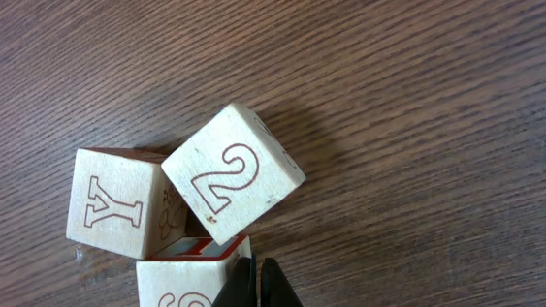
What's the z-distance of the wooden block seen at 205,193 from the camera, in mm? 89 millimetres
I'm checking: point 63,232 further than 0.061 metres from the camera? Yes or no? Yes
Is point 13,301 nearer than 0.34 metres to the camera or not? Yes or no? Yes
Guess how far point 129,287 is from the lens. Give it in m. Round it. 0.13 metres
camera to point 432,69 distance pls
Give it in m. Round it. 0.11 metres
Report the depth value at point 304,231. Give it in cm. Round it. 12 centimetres
